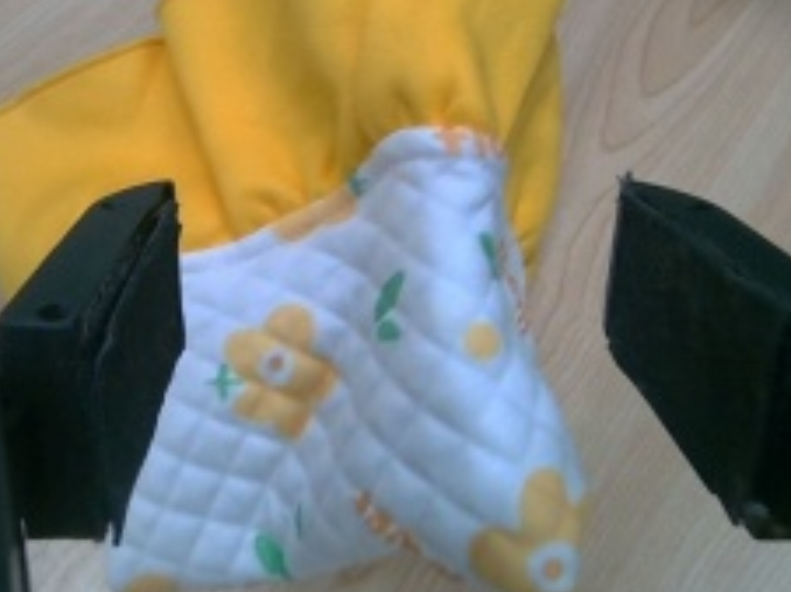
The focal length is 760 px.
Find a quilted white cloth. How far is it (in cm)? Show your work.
Position in the image: (362, 439)
Edges: (346, 564), (349, 182)
Size in the image = sqrt((349 - 346)**2 + (564 - 182)**2) = 382 px
Physical size ~ 8.1 cm
Depth = focal length * physical size / size in the image = 760 * 8.1 / 382 = 16.1 cm
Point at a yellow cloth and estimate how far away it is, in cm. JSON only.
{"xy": [362, 29], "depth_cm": 16.4}
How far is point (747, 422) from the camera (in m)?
0.073
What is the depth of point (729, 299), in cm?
7.6
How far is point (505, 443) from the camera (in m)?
0.132
